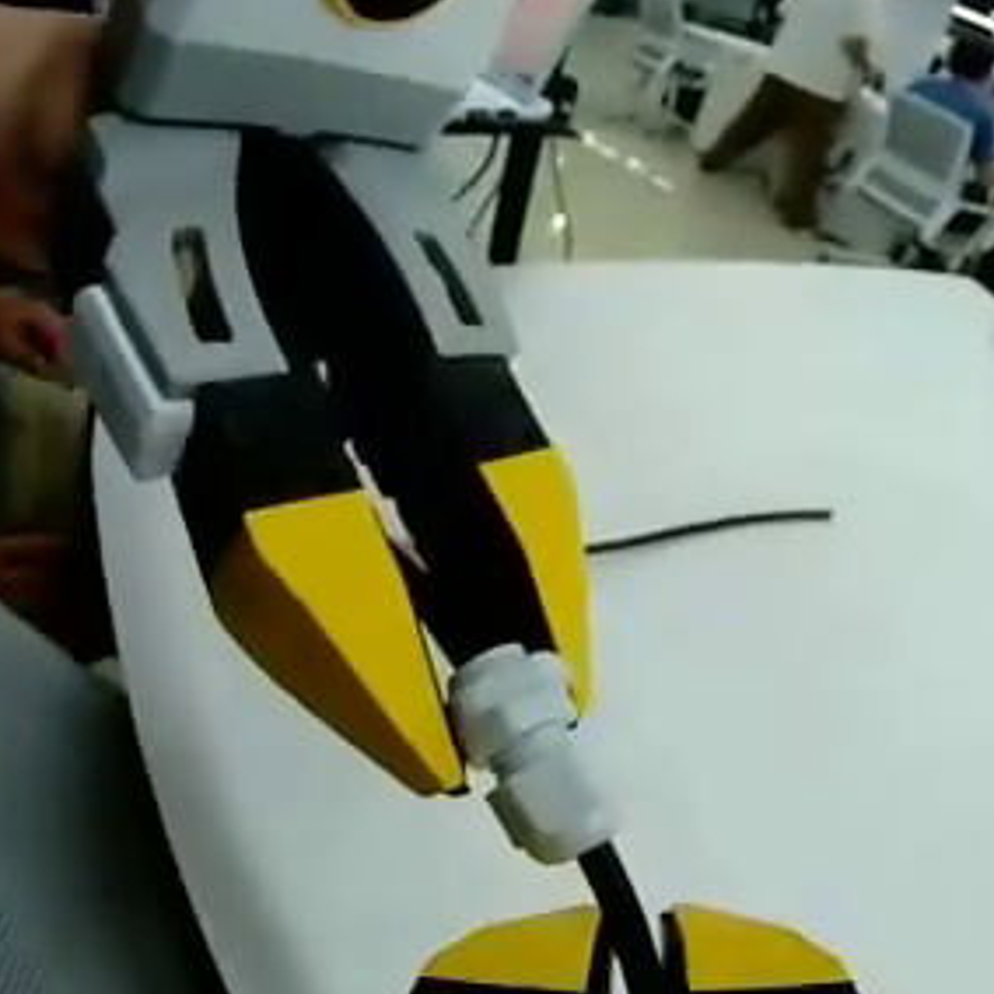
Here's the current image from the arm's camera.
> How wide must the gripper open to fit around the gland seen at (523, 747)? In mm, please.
approximately 14 mm
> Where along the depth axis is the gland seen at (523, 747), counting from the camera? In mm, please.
approximately 104 mm
